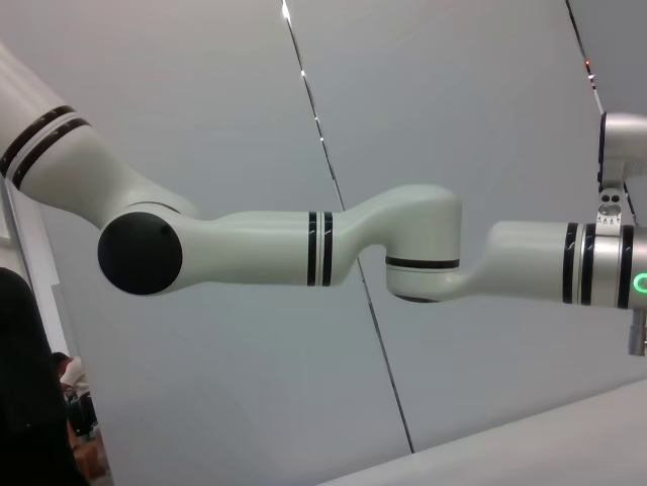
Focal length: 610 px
Query: Tell me how far into the scene the spot at (35, 45) sits, measured from the camera. Report lengths in metres. A rough figure will do. Leave out the unit.
Result: 0.84
Query: closest to cam between the spot at (486, 23) and the spot at (406, 205)?
Result: spot at (406, 205)
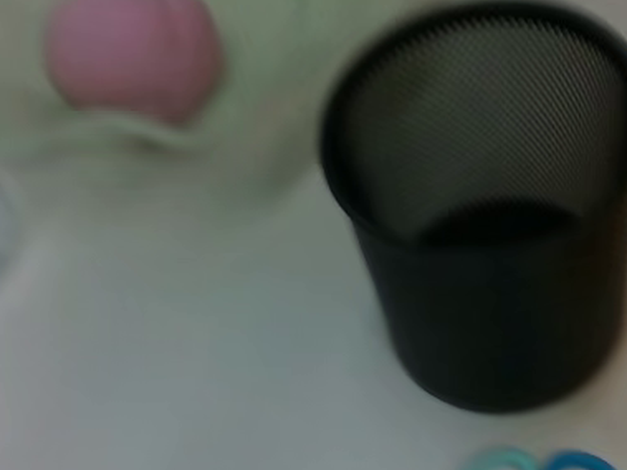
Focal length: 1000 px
Query: Tell me how far into the scene the spot at (298, 187) sits, measured from the camera. Report lengths in metres. A rough figure will do. Leave out the unit.
Result: 0.38
Query: closest to cam between the spot at (306, 76) and the spot at (543, 346)?
Result: spot at (543, 346)
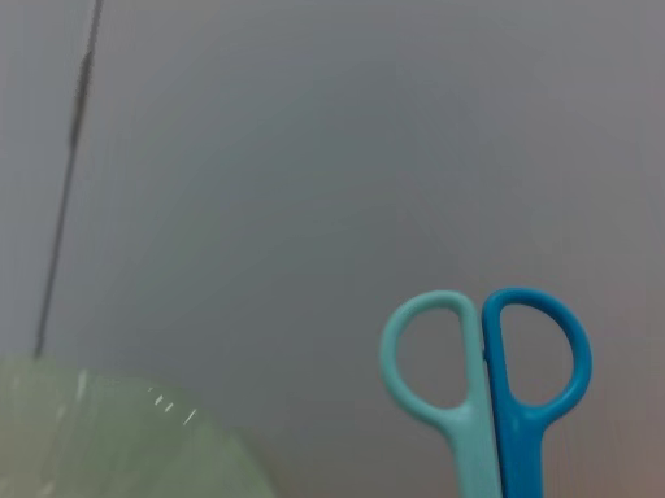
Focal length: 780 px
Query: Tell me how far into the scene the spot at (91, 474) sits, measured from the camera. Report lengths in metres. A rough figure will do. Leave out the unit.
Result: 0.40
Query: closest to cam between the spot at (412, 350) and the spot at (77, 413)?
Result: spot at (412, 350)
